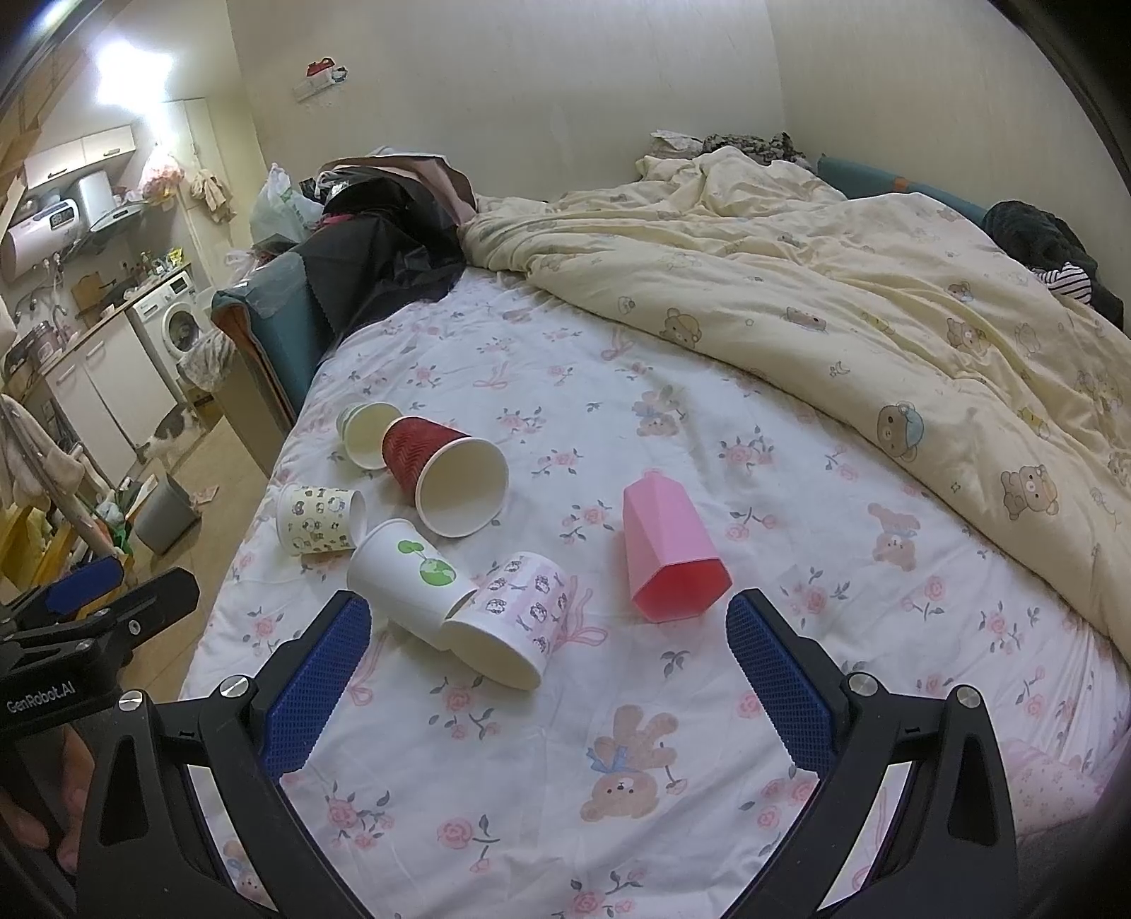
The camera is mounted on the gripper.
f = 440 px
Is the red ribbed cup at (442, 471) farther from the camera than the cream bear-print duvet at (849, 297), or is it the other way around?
cream bear-print duvet
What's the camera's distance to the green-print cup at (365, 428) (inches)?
16.6
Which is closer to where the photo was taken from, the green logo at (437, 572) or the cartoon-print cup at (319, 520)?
green logo
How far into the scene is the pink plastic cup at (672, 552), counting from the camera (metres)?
0.249
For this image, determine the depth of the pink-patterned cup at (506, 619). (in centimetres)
23.4
